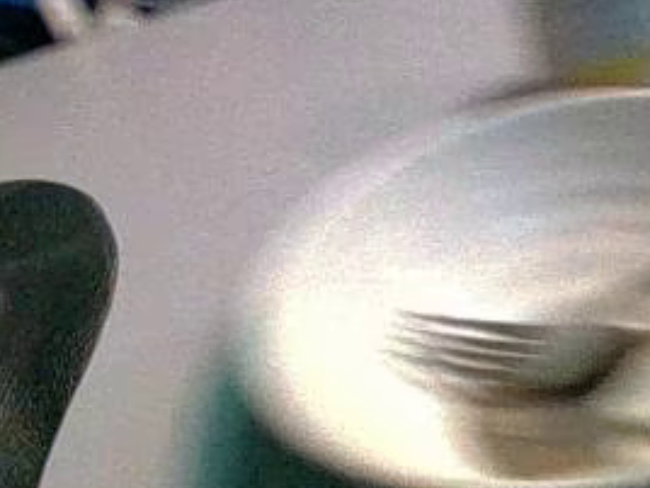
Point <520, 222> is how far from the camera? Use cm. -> 30.1 centimeters.
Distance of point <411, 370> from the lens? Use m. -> 0.279 meters.
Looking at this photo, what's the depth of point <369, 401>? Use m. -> 0.261 meters.
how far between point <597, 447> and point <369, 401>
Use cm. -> 5.8 centimeters.
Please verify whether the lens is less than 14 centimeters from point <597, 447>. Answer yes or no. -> No.
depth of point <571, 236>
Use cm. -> 29.5 centimeters.
